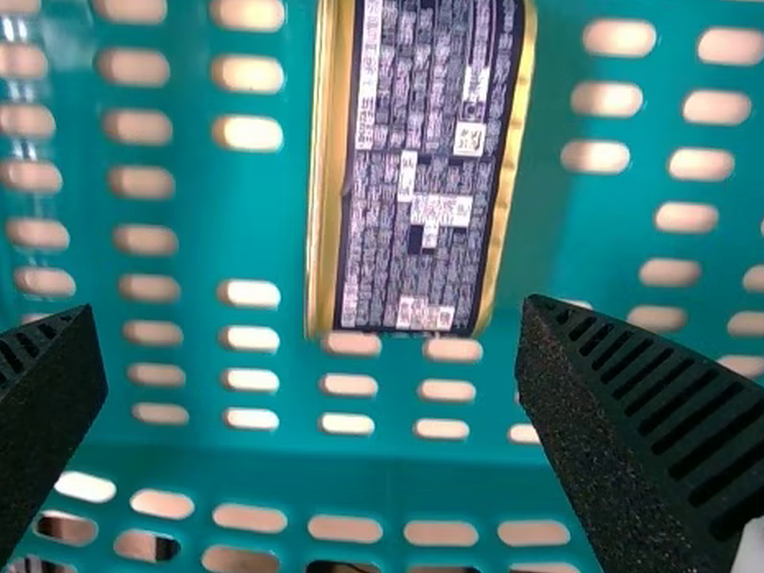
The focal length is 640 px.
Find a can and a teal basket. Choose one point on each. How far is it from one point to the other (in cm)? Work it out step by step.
Can: pixel (423, 55), depth: about 14.6 cm
Teal basket: pixel (71, 99), depth: about 20.0 cm
Offset in the image plane: about 10.5 cm
Depth offset = 20.0 - 14.6 = 5.4 cm
Straight-line distance = sqrt(offset in the image plane^2 + depth offset^2) = sqrt(10.5^2 + 5.4^2) = 11.8 cm
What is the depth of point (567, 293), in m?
0.23
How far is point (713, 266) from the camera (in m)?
0.22
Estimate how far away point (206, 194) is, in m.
0.21
